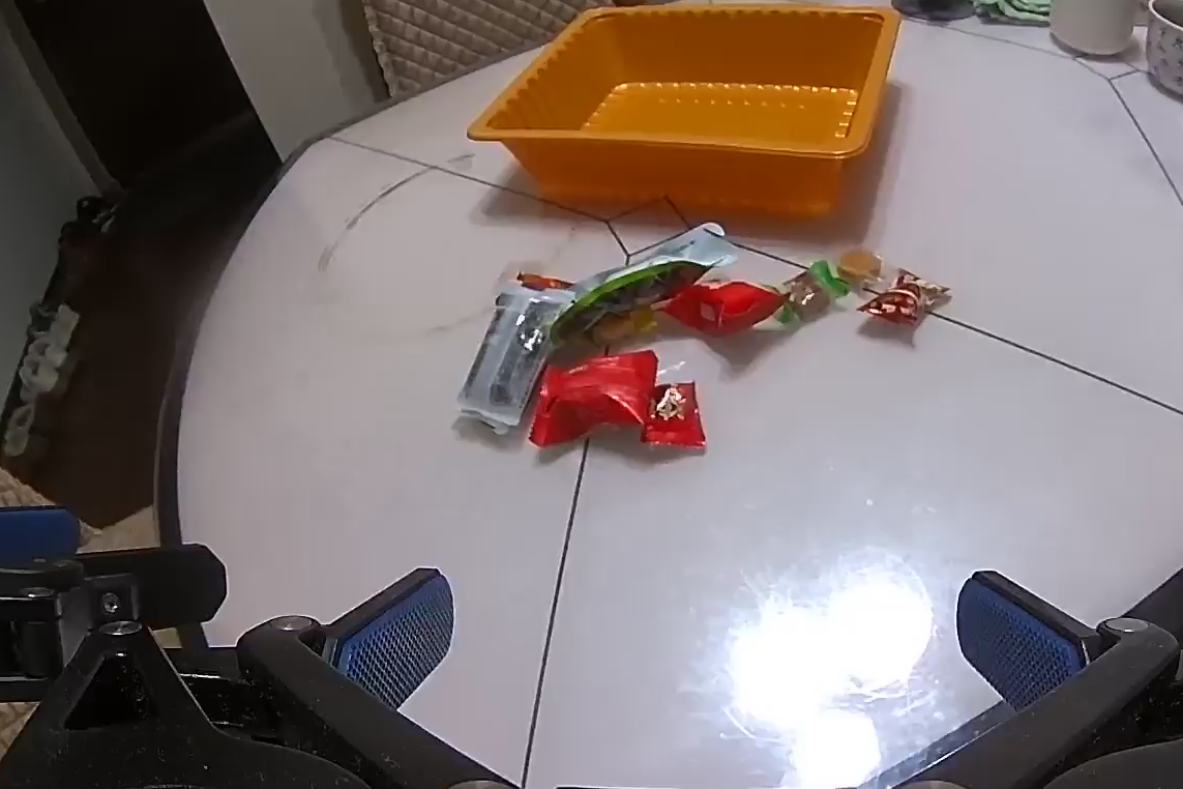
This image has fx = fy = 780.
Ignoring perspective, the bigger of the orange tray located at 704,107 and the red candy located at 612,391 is the orange tray.
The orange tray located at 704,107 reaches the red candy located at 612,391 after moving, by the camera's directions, 0.045 m to the left, 0.231 m down and 0.221 m back.
